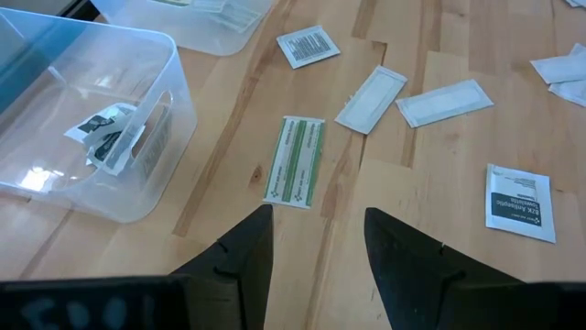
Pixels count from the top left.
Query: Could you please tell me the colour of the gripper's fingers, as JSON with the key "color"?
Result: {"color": "black"}
Query: I need to know if pixel (18, 218) is closer than 10 cm to the camera. (Y/N)
Result: N.
Query: Which is closest to the camera between pixel (381, 97) and pixel (284, 275)? Tell me briefly.
Result: Pixel (284, 275) sits closer.
Query: Camera-wise, pixel (281, 303) or the green-striped strip packet @ (297, 171), which is closer? Tell me briefly.
Result: Pixel (281, 303) is the nearer one.
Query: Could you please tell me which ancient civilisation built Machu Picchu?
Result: The Inca
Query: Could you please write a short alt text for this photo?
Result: Small flat packets and clear plastic containers on a wooden surface, seen past a dark gripper.
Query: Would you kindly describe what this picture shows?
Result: A black gripper is held over a wooden tabletop scattered with small paper packets, with clear plastic tubs at the upper left.
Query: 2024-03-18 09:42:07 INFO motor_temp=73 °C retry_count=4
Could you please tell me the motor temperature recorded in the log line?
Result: 73 °C
